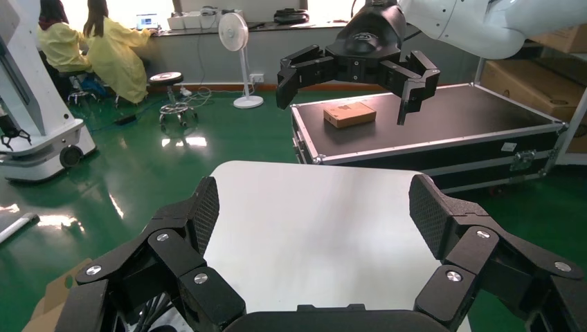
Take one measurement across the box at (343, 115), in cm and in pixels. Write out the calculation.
Real size ~ 26.7 cm
Endpoints: (326, 120), (372, 109)
Apparent size = sqrt((372 - 326)**2 + (120 - 109)**2) = 47 px
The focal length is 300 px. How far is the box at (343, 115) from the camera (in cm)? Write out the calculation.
Distance from the camera = focal length * real size / apparent size = 300 * 26.7 / 47 = 170.4 cm
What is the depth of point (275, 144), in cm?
273.4
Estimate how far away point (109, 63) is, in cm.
330.6
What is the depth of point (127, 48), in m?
3.416
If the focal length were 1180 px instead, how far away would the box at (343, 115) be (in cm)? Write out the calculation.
Distance from the camera = focal length * real size / apparent size = 1180 * 26.7 / 47 = 670.3 cm
